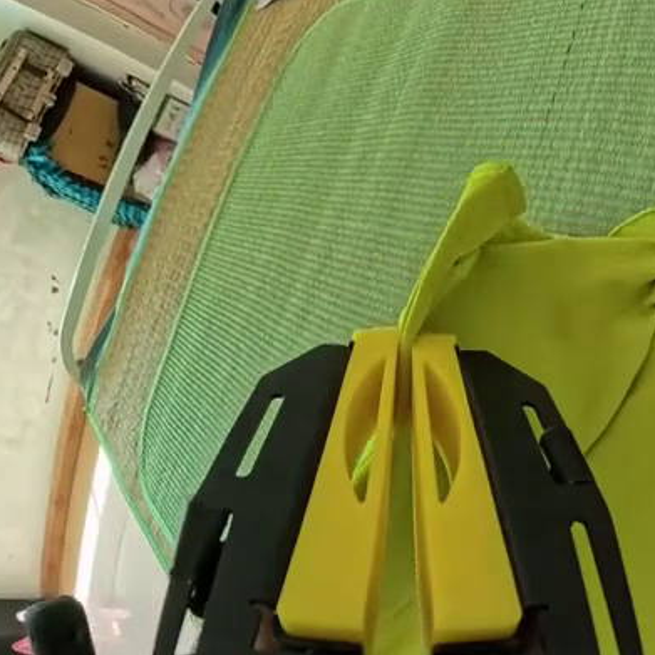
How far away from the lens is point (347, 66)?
0.48 metres

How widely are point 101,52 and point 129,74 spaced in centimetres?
16.5

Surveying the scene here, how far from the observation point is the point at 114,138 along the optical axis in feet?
6.68

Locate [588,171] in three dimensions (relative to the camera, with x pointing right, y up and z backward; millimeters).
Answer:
(154, 96, -246)

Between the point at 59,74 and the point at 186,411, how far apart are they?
1882mm

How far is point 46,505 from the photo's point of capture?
293.9 centimetres

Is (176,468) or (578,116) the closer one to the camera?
(578,116)

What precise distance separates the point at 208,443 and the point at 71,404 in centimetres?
287.1

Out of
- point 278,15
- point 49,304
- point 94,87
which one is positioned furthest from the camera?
point 49,304

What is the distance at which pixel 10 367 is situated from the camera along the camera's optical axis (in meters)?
2.61

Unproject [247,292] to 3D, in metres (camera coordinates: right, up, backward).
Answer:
(-0.088, 0.038, -0.512)

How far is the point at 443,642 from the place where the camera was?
0.185 ft

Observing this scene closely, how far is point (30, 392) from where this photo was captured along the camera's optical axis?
272.9 centimetres

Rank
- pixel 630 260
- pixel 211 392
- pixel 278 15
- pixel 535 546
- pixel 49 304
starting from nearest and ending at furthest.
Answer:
pixel 535 546 → pixel 630 260 → pixel 211 392 → pixel 278 15 → pixel 49 304

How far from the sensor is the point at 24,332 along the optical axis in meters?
2.61

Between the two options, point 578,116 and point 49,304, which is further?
point 49,304

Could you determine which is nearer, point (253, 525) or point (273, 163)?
point (253, 525)

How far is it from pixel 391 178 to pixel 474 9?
176mm

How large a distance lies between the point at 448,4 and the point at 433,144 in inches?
6.43

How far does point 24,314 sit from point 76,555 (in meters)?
1.65

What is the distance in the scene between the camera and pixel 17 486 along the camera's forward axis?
2790 millimetres

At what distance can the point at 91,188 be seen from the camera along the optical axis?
204.8cm

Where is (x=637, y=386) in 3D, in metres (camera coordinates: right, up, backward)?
(0.145, -0.027, -0.189)
